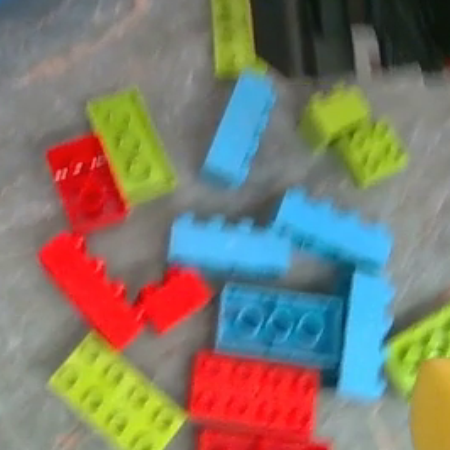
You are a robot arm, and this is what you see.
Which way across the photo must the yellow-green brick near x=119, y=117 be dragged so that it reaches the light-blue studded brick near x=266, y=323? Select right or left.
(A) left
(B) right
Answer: B
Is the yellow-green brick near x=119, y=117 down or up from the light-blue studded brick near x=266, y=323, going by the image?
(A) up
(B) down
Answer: A
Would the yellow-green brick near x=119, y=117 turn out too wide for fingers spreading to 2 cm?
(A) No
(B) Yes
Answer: B
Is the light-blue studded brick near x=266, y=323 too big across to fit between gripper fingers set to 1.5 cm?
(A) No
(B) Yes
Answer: B
